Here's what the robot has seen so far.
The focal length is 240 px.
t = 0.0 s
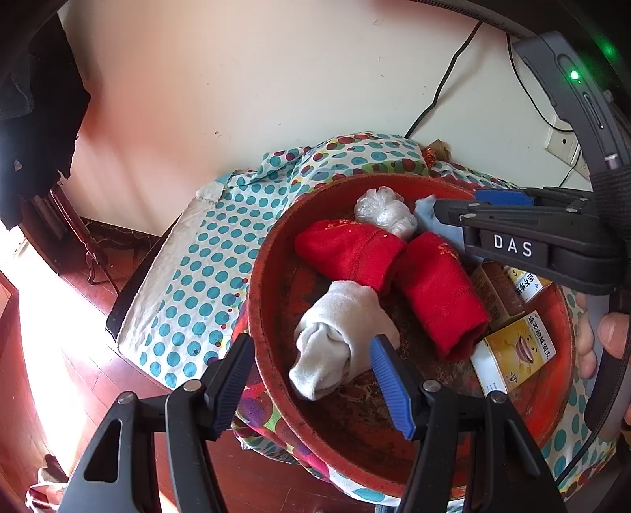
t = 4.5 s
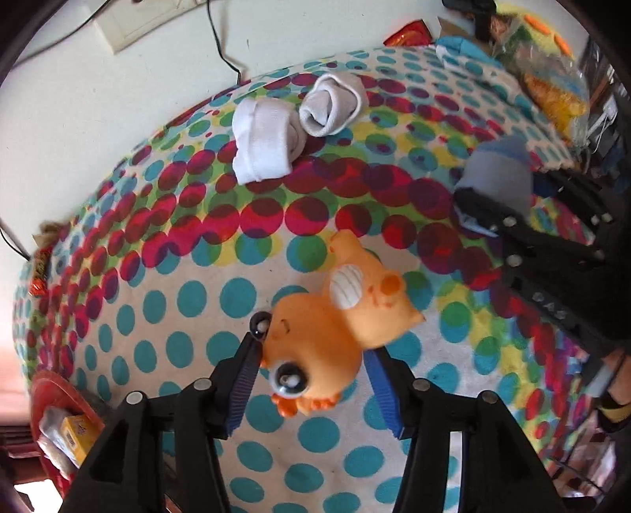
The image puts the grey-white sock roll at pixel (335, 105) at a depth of 4.8 inches.
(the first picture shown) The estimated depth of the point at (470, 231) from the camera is 3.8 inches.
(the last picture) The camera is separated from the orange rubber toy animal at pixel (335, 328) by 3.8 inches.
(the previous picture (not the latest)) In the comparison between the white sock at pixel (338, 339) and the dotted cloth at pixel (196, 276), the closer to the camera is the white sock.
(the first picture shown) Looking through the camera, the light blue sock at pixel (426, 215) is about 8.3 inches away.
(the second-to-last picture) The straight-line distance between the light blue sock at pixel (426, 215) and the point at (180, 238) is 18.4 inches.
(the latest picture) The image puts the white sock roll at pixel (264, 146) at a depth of 4.8 inches.
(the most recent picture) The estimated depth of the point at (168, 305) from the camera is 5.7 inches.
